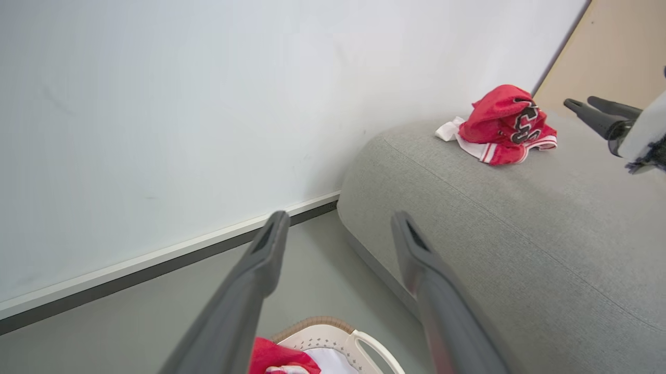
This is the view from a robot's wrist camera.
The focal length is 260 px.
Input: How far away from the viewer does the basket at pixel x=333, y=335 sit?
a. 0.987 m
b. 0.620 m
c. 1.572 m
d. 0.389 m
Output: d. 0.389 m
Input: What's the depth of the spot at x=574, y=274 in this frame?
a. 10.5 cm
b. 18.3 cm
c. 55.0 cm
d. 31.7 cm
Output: d. 31.7 cm
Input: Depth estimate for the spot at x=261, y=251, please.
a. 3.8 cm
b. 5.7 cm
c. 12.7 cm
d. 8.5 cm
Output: d. 8.5 cm
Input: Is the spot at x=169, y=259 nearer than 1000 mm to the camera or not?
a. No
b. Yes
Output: b. Yes
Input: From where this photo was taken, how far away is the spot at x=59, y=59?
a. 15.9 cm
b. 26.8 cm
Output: b. 26.8 cm
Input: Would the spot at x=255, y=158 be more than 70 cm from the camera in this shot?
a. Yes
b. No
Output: b. No
